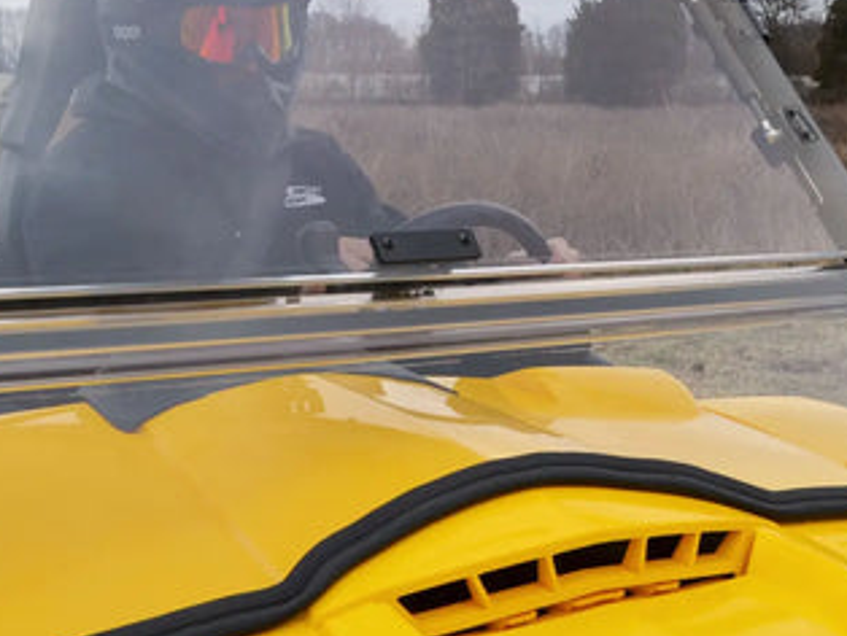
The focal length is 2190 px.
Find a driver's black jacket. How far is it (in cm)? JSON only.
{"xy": [187, 200], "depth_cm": 265.8}
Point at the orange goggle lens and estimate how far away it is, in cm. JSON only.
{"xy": [238, 33], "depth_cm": 276.1}
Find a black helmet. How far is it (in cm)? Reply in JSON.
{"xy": [209, 17], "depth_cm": 275.8}
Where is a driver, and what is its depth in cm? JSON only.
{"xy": [198, 117], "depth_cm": 272.0}
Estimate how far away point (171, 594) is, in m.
2.201
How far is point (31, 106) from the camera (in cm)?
264.7
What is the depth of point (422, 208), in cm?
281.7
